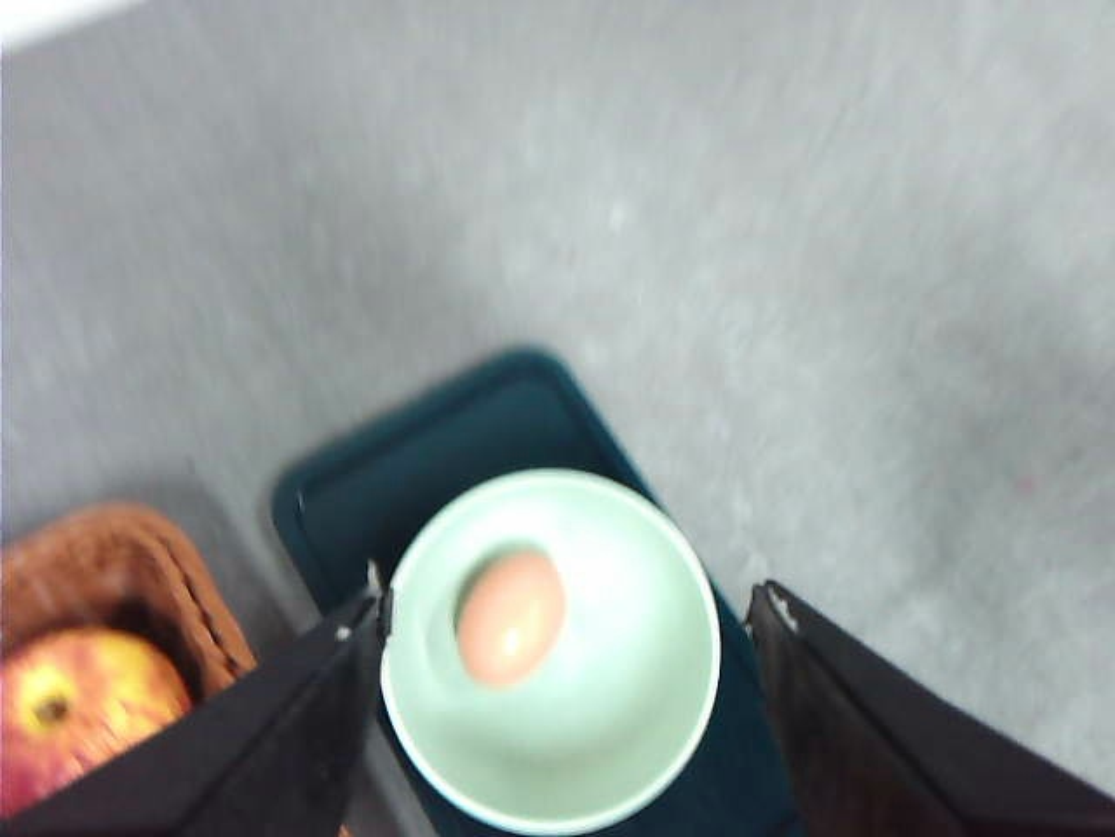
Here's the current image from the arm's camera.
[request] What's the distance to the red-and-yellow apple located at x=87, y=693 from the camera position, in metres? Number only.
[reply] 0.278
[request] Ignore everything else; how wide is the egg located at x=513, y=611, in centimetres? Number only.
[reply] 5.7
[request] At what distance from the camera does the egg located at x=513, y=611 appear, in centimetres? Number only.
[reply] 34.8
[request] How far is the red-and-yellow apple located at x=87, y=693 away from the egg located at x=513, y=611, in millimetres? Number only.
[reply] 159
